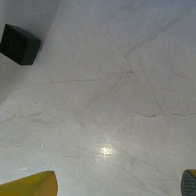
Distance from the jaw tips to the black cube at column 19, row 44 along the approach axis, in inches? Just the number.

5.3

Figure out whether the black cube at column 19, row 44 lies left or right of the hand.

left

